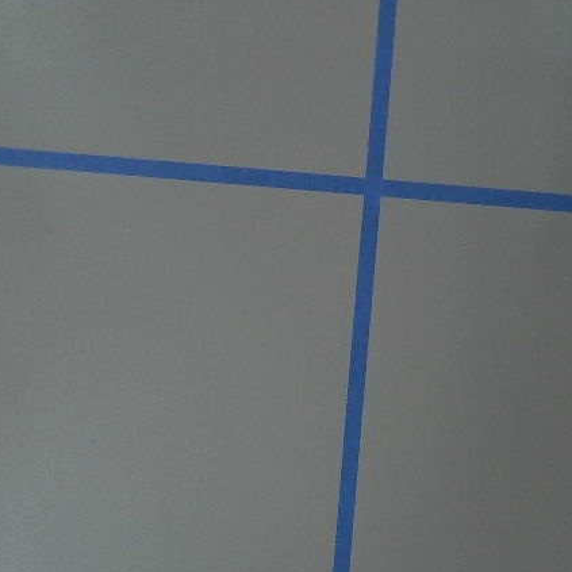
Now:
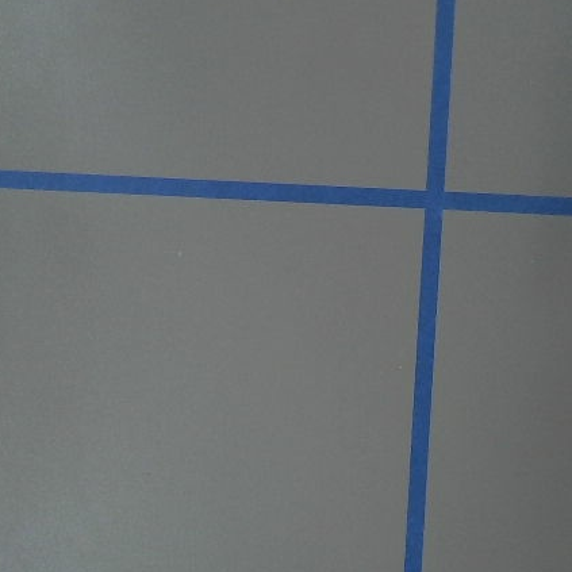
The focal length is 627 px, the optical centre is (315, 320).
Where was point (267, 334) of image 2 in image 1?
[210, 310]
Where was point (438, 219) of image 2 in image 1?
[376, 206]
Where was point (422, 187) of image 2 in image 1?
[362, 174]
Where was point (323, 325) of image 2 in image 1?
[265, 303]
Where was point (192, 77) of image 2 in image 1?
[144, 60]
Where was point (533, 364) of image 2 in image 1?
[461, 346]
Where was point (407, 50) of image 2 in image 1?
[351, 43]
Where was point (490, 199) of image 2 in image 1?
[425, 188]
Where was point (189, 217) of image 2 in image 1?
[138, 195]
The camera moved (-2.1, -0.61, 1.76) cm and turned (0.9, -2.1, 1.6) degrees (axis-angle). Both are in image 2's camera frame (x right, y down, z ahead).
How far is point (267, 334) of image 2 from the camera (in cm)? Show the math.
Same point in image 1: (210, 310)
Lens distortion: small
Without the rotation = (210, 310) rotated by (-0.9, 2.1, -1.6) degrees = (233, 322)
Shift in x = 233 - 267 = -34 px
Pixels from centre = 233 - 315 = -82 px
Depth = (focal length * move right - pixels from centre * move ahead) / shift = (627 * (-2.1) - (-82) * 1.76) / (-34) = (-1316.7 - (-144.32)) / (-34) = -1172.38 / (-34) = 34.5 cm
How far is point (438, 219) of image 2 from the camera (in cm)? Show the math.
Same point in image 1: (376, 206)
Lens distortion: small
Without the rotation = (376, 206) rotated by (-0.9, 2.1, -1.6) degrees = (396, 214)
Shift in x = 396 - 438 = -42 px
Pixels from centre = 396 - 315 = 81 px
Depth = (focal length * move right - pixels from centre * move ahead) / shift = (627 * (-2.1) - 81 * 1.76) / (-42) = (-1316.7 - 142.56) / (-42) = -1459.26 / (-42) = 34.7 cm
